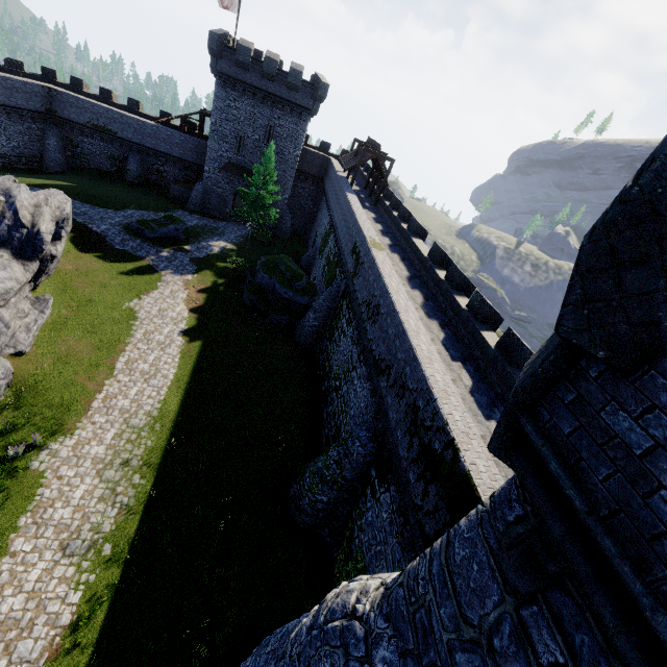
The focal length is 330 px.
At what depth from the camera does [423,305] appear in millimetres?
17078

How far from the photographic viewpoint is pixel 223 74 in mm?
33031

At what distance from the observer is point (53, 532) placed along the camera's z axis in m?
12.2

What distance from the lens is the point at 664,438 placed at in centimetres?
204

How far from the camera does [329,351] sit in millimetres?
22938

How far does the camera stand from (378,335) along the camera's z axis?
14352 millimetres

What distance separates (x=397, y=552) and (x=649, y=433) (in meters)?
10.3

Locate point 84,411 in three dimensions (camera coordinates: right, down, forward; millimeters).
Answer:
(-11983, 3743, 16078)

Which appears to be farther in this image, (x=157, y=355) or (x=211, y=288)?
(x=211, y=288)

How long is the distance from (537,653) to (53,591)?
582 inches

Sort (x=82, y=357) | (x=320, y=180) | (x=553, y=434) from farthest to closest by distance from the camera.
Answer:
(x=320, y=180)
(x=82, y=357)
(x=553, y=434)

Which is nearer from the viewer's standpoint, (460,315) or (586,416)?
(586,416)

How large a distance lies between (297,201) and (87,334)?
3170cm

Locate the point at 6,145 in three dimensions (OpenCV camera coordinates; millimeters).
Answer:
(-35054, -20183, 35781)

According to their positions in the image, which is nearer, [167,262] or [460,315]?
[460,315]

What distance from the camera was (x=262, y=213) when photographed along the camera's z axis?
3212cm

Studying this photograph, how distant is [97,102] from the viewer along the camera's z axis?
1442 inches

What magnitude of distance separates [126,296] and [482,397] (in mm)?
23522

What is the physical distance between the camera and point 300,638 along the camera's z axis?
653 cm

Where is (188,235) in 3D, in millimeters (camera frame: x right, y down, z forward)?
(-14863, -10068, 34094)

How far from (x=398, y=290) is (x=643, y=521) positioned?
43.3 feet

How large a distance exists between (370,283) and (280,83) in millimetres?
29319

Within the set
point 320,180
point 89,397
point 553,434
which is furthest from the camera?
point 320,180
